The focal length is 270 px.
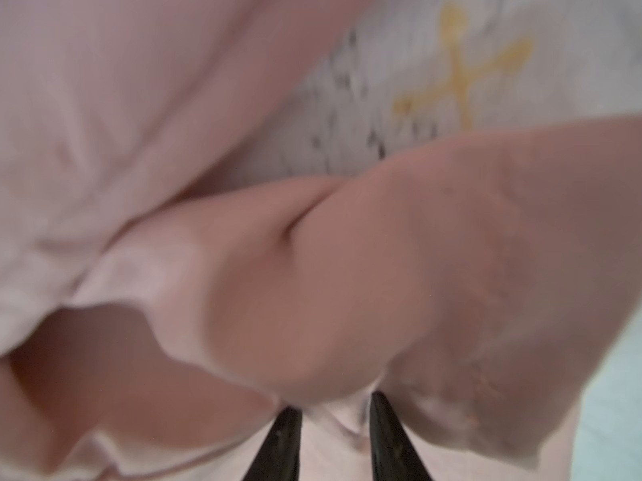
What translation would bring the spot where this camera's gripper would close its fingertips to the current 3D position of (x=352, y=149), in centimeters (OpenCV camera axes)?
(0.3, -7.4, -3.0)

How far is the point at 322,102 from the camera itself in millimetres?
59

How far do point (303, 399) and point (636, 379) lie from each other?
9.9 cm

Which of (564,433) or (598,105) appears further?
(564,433)

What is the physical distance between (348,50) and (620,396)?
121 mm

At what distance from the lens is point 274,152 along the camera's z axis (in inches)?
2.52

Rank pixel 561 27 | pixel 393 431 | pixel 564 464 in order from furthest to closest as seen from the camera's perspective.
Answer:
pixel 564 464, pixel 393 431, pixel 561 27

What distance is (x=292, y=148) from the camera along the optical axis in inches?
2.49

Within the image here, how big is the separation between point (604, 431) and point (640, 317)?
0.151 feet

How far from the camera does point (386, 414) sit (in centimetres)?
7.7

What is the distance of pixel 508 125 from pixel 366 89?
1.20 inches

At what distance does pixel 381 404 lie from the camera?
8.1 cm

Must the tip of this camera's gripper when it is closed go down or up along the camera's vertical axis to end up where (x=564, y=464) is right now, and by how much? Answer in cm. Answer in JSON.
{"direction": "down", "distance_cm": 2.3}

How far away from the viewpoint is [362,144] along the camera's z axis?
0.199 ft

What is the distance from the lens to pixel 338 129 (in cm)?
6.0

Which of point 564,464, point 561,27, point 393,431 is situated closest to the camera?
point 561,27

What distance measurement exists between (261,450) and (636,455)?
0.423 ft

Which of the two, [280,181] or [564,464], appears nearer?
[280,181]

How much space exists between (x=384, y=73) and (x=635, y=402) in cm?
11.8

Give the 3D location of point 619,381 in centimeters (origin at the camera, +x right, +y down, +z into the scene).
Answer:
(9.0, 4.0, 7.4)

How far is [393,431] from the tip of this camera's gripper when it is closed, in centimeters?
2.8

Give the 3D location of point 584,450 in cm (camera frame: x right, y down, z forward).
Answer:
(9.4, 7.0, 8.8)

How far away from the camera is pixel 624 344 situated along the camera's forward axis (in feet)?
0.229

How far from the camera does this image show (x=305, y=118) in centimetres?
6.1

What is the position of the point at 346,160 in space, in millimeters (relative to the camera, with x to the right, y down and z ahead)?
(6, -17, 63)
